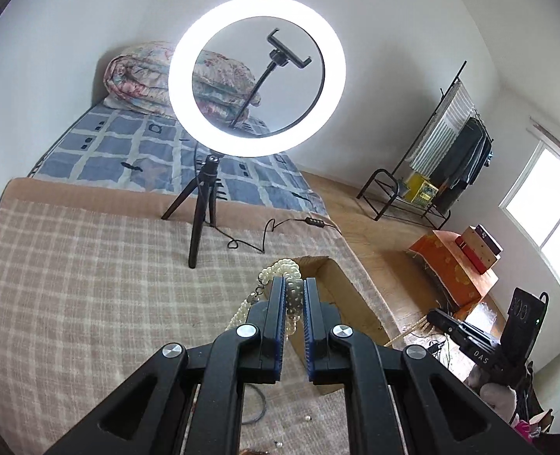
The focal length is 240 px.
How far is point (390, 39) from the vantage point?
1.31 m

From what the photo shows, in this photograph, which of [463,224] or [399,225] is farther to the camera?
[463,224]

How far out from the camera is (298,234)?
2.168ft

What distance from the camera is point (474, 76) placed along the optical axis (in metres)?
1.63

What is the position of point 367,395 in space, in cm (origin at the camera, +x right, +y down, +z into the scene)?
(2.2, 4.5, 4.9)

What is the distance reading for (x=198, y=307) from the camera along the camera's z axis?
1.212 feet

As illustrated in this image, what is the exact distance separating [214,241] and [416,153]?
189.5 cm

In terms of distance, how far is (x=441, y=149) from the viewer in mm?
1790

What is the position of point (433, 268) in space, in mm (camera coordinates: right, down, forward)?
(1141, 317, 1518)

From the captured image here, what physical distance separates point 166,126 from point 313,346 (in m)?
1.01

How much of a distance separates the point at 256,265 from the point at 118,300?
11.40 inches

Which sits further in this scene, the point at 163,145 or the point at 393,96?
the point at 393,96

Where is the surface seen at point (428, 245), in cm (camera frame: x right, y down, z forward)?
(111.9, 14.2, 156.6)

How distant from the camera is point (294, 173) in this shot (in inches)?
41.32

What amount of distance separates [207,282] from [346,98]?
5.858ft

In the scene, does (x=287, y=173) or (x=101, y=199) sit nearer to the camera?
(x=101, y=199)

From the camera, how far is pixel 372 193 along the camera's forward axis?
7.813 ft

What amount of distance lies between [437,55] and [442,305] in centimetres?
222.0

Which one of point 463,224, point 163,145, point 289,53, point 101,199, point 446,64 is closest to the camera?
point 289,53

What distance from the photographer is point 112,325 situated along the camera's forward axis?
26.8 cm

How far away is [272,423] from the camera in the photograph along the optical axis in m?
0.26

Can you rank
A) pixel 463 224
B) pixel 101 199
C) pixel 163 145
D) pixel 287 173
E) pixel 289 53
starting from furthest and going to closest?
pixel 463 224, pixel 287 173, pixel 163 145, pixel 101 199, pixel 289 53
